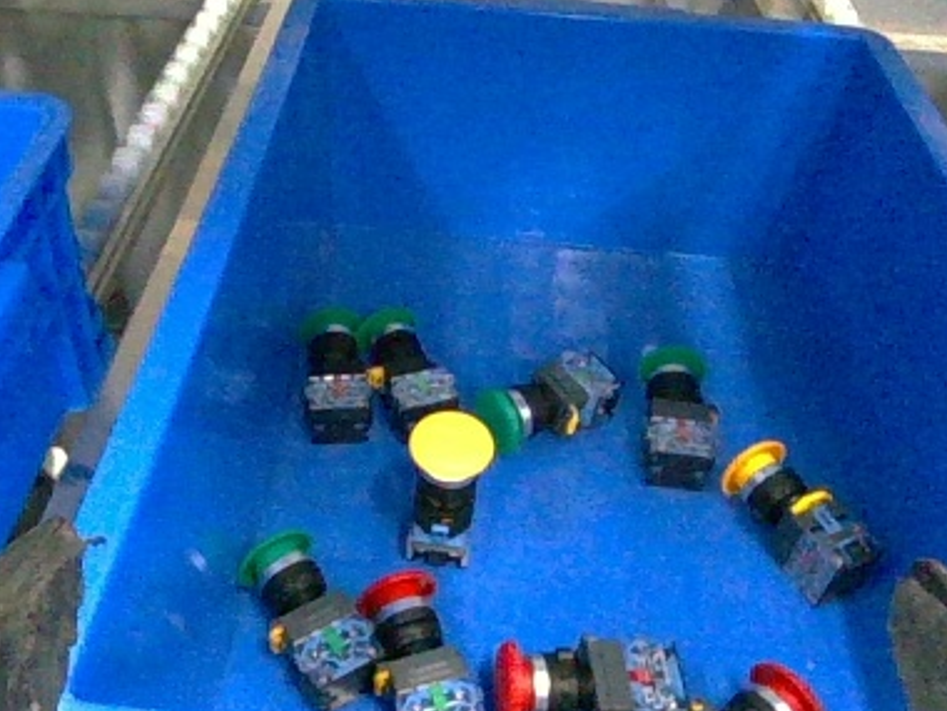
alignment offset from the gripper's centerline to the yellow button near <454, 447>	0.02 m right, then 0.22 m down.
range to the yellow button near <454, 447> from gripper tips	0.40 m.
